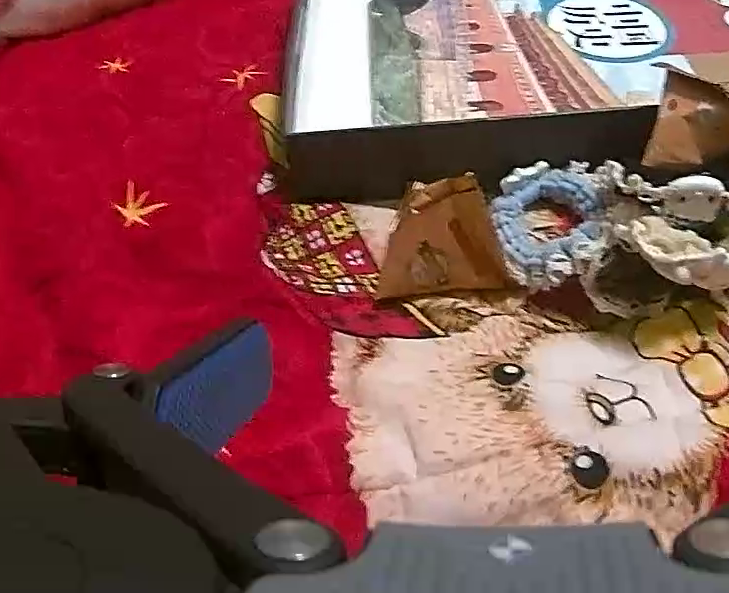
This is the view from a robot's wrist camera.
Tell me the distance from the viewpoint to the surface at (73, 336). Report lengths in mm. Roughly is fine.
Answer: 279
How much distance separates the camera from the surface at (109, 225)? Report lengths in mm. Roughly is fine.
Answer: 316
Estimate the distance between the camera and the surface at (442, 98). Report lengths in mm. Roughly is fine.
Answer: 372
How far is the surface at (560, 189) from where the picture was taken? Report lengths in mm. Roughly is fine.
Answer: 308
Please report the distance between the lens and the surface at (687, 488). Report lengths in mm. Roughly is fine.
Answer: 216
